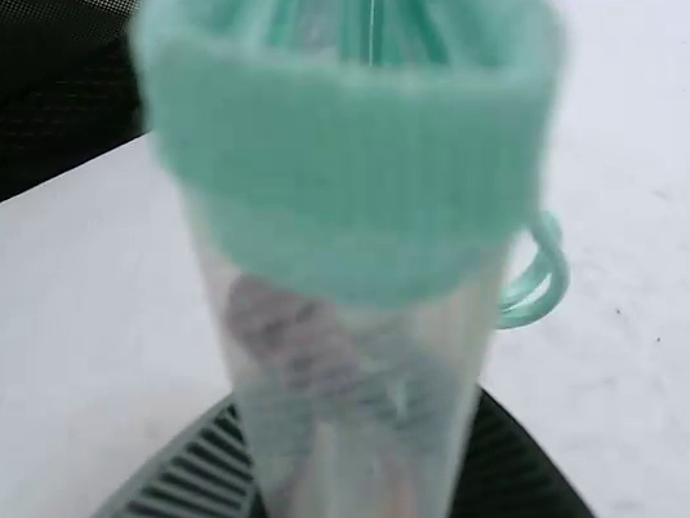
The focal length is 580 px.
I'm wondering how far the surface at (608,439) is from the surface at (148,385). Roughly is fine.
22 cm
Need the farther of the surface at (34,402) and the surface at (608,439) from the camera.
The surface at (34,402)
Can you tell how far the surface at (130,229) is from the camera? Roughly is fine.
41 cm
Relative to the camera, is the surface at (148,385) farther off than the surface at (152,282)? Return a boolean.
False
